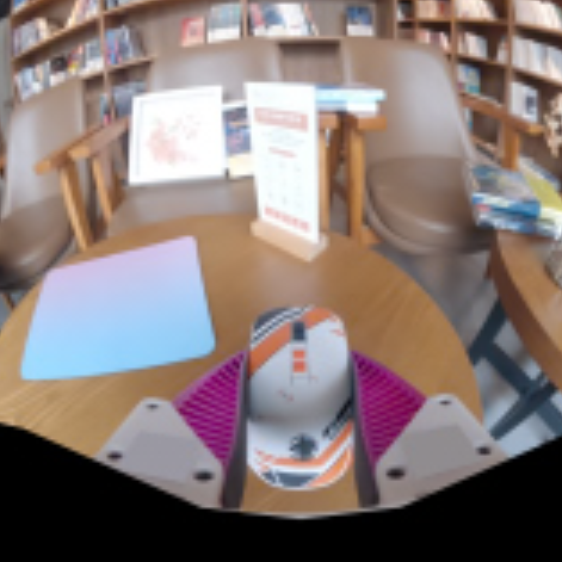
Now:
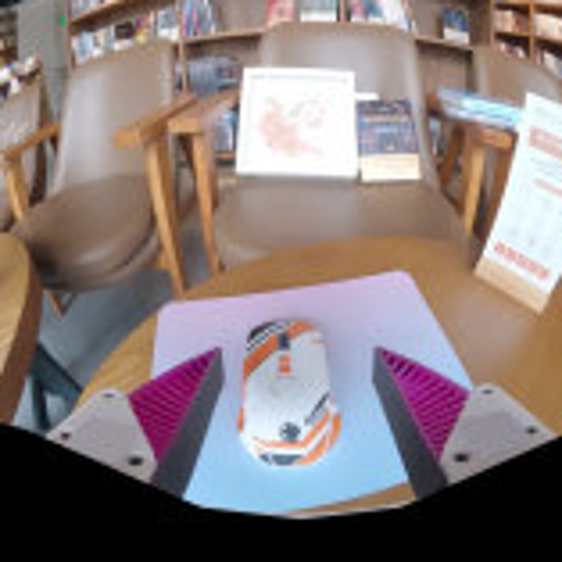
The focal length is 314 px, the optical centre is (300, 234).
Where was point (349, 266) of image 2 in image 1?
[157, 237]
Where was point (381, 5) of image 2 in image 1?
[281, 13]
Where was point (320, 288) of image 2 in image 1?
[133, 252]
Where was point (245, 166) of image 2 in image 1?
[137, 178]
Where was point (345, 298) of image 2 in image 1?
[145, 257]
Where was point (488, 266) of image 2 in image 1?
[262, 227]
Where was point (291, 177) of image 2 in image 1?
[173, 182]
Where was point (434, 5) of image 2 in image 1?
[340, 4]
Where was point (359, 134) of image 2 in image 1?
[227, 138]
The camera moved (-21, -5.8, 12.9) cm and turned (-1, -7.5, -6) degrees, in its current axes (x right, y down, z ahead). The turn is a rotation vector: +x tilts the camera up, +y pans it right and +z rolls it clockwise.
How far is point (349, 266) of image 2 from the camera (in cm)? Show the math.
In image 1: (157, 237)
Lens distortion: too large to triangulate
Depth by eye ≈ 34.0 cm
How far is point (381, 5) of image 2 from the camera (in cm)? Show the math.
In image 1: (281, 13)
Lens distortion: too large to triangulate
Depth by eye ≈ 124.3 cm
